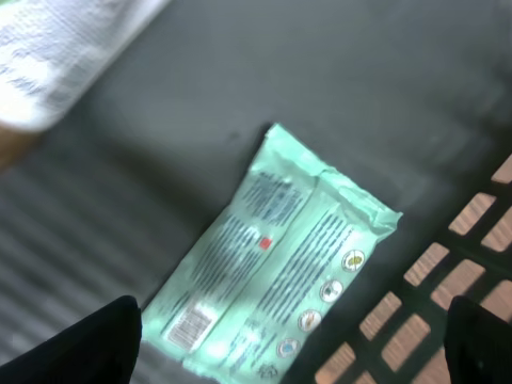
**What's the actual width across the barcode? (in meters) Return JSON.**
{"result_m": 0.015}

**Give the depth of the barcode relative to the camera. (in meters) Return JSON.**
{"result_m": 0.182}

